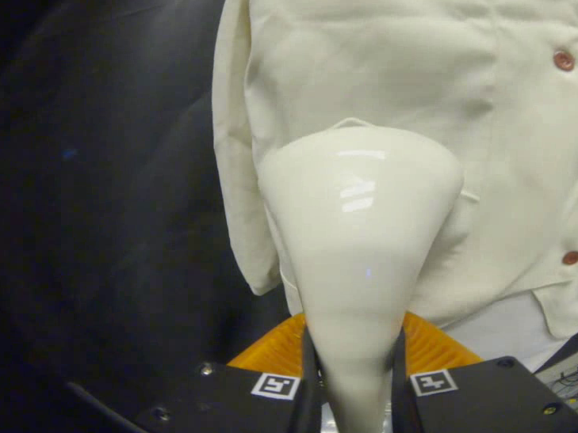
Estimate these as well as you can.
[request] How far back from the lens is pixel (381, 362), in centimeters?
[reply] About 9.2 cm.
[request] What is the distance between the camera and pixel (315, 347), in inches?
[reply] About 4.1 in.
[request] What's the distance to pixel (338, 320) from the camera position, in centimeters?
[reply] About 9.6 cm.
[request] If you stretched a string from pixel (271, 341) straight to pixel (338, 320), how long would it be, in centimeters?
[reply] About 3.7 cm.
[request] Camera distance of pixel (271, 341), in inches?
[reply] About 4.2 in.
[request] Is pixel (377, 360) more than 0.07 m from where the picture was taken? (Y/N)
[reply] Y.
